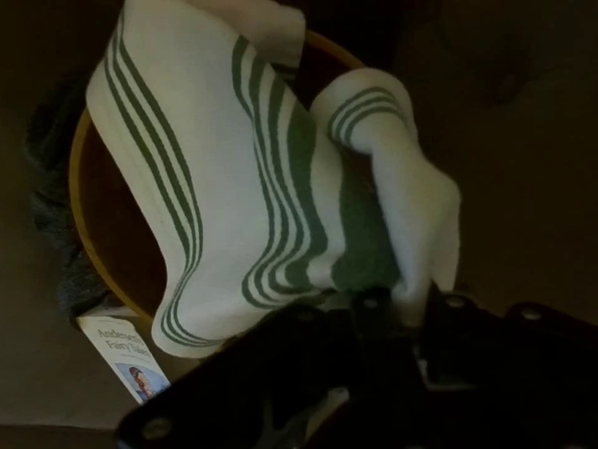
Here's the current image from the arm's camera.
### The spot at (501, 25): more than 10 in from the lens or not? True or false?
True

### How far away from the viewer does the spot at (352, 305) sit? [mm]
129 mm

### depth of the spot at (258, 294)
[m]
0.158 m

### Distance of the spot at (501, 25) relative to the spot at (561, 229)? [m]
0.159 m

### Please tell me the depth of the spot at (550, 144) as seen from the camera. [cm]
30.8 cm

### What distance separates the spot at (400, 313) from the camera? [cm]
13.5 cm

